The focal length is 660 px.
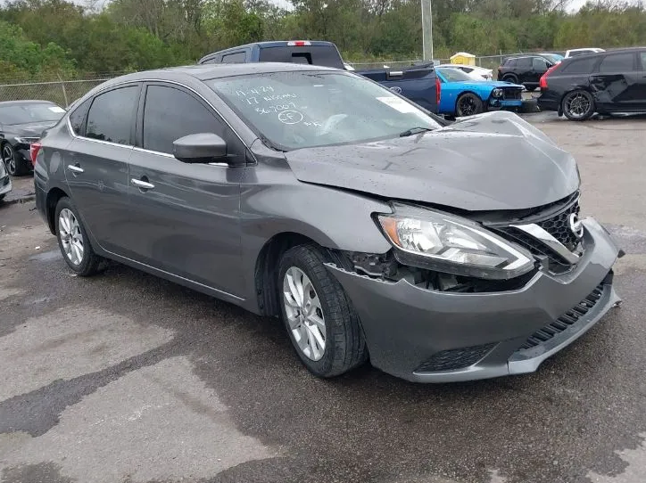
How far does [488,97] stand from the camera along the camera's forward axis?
654 inches

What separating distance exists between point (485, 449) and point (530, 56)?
24476 millimetres

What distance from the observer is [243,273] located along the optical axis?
3.83 metres

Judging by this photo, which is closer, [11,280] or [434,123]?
[434,123]

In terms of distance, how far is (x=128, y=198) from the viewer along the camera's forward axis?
467 centimetres

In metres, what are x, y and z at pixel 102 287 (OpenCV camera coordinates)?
(-1.84, 0.38, 5.57)

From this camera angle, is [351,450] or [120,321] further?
[120,321]

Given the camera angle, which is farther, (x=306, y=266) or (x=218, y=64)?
(x=218, y=64)

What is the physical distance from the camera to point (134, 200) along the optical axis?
15.2ft

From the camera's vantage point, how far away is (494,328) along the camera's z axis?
2914 mm

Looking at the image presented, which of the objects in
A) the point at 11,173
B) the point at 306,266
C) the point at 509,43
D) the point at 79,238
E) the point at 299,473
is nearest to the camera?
the point at 299,473

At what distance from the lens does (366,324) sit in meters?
3.16

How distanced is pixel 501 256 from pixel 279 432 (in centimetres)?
132

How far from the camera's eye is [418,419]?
314cm

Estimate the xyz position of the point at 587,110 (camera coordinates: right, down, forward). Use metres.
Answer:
(6.11, -3.02, 14.99)

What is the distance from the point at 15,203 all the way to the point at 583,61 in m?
12.1

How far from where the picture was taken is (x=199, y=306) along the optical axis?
16.1 ft

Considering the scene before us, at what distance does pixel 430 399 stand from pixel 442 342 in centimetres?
49

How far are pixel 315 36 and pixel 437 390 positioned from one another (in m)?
42.0

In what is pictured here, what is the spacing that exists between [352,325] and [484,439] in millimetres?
812

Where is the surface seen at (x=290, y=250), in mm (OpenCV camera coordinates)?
(-172, 49, 3499)

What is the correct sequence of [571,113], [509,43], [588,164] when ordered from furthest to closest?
[509,43] → [571,113] → [588,164]

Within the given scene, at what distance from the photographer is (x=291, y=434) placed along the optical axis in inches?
122
